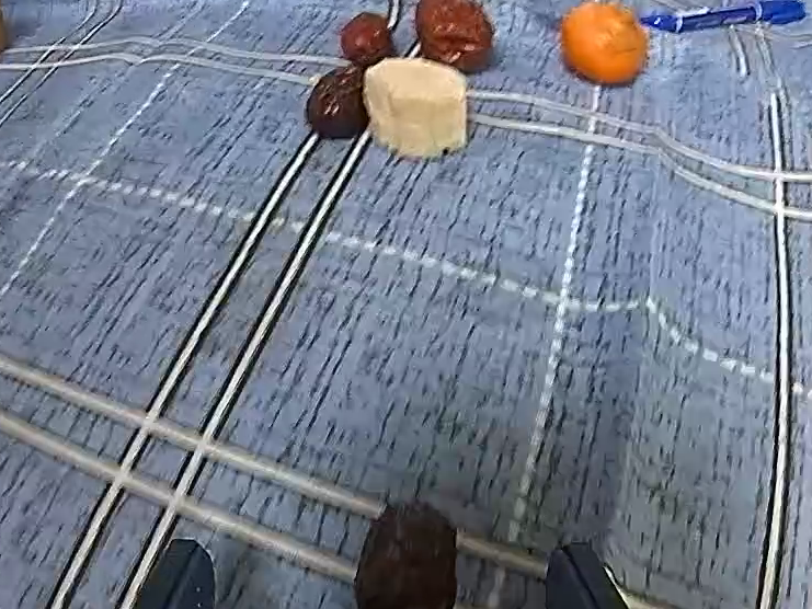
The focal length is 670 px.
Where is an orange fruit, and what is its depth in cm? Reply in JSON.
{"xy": [603, 33], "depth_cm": 20.7}
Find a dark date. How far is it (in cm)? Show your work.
Location: (408, 582)
Endpoints: (357, 571), (456, 571)
Size in the image = 456 - 357 = 99 px
Actual size ~ 1.9 cm
Distance from the camera = focal length * actual size / size in the image = 670 * 1.9 / 99 = 12.9 cm
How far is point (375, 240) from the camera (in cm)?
18.3
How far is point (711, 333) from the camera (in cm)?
16.2
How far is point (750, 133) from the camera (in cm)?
20.3
